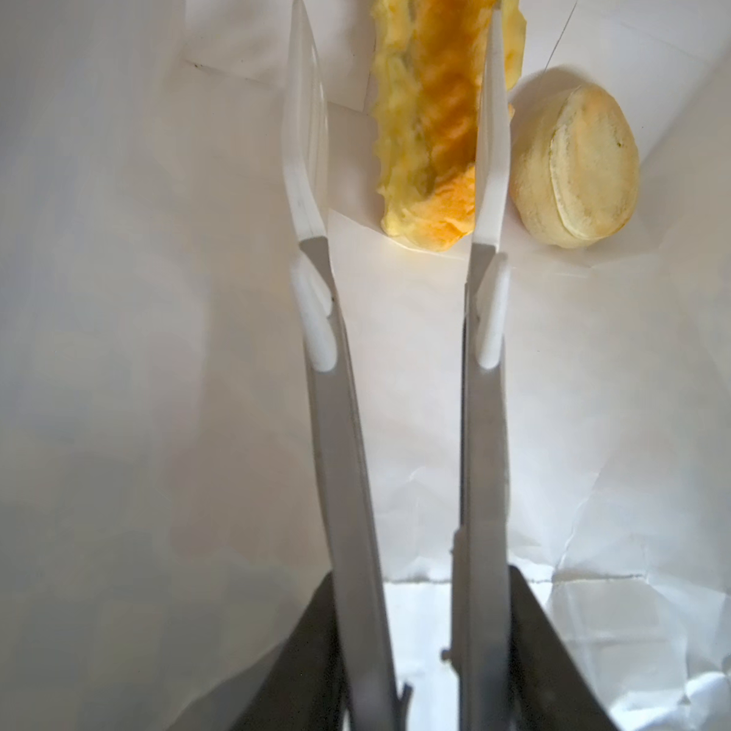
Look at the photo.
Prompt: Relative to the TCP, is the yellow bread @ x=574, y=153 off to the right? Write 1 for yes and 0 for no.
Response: 1

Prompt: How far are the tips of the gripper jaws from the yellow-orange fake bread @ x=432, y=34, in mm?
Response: 182 mm

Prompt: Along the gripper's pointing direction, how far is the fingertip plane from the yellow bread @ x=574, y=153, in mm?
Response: 171 mm

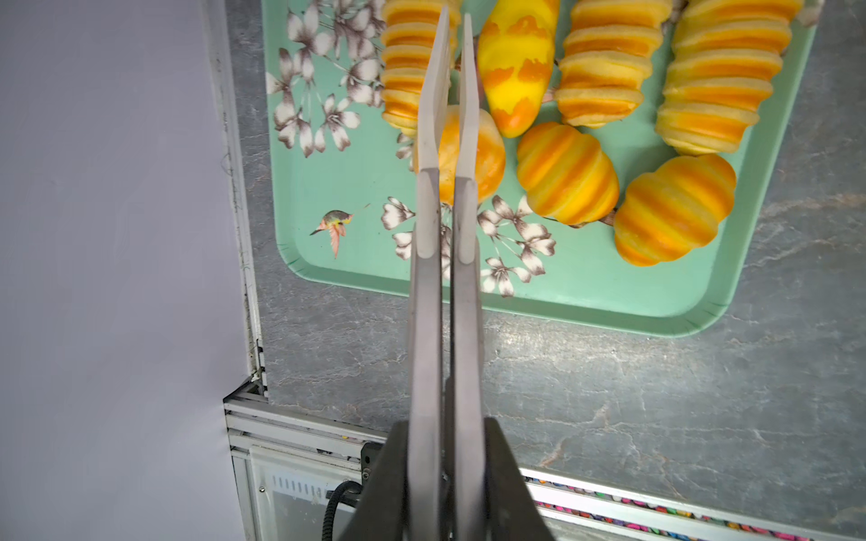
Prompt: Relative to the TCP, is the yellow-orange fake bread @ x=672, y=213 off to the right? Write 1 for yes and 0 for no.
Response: 1

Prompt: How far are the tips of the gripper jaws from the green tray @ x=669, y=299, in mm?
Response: 285 mm

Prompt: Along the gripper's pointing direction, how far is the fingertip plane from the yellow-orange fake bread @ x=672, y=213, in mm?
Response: 150 mm

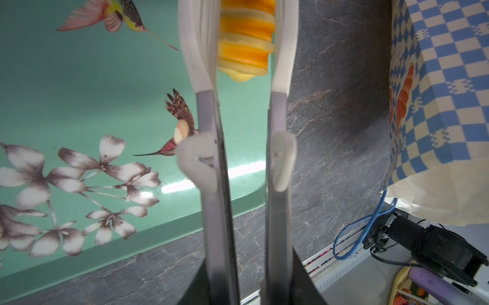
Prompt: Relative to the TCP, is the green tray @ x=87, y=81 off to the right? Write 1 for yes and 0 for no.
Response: 0

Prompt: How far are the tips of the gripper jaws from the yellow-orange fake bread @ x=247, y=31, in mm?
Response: 142 mm

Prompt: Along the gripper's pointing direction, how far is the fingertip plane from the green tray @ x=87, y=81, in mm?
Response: 78 mm

